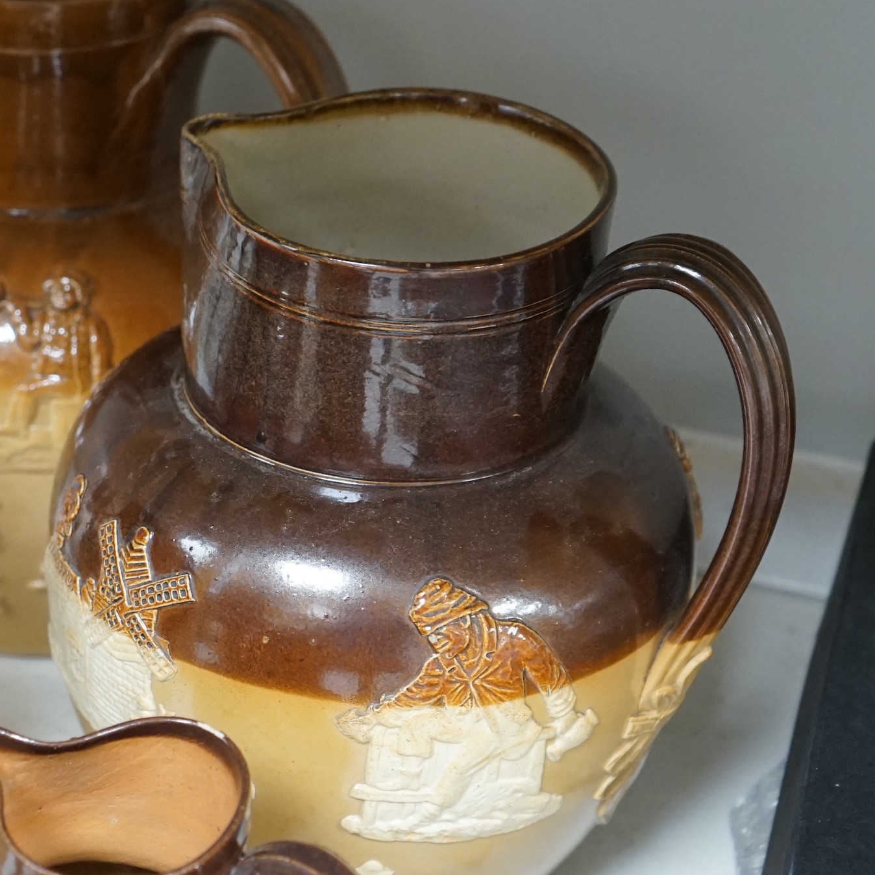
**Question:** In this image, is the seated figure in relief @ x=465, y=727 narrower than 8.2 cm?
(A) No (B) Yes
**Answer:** (B) Yes

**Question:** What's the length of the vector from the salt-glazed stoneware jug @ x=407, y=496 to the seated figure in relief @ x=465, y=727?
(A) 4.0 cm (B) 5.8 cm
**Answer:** (B) 5.8 cm

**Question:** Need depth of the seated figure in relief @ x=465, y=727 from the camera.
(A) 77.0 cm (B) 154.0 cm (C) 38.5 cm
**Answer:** (A) 77.0 cm

